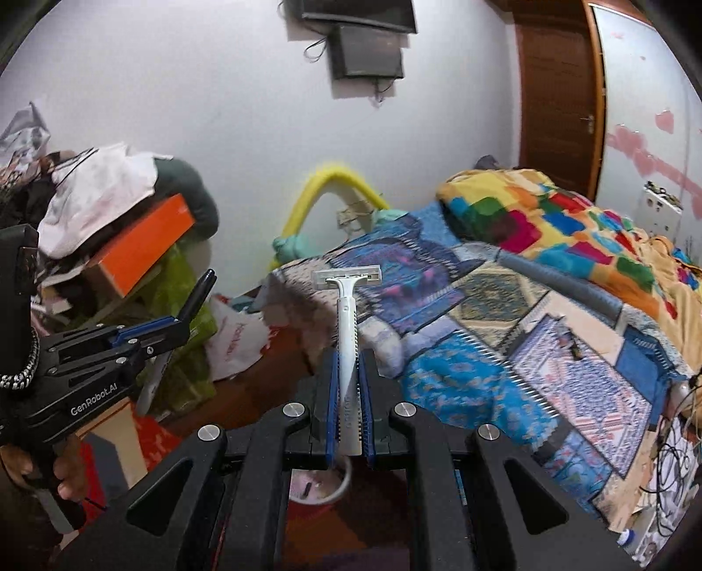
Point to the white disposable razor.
348,334
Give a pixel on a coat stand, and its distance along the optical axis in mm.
I can't spot any coat stand.
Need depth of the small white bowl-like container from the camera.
It's roughly 608 millimetres from the lens.
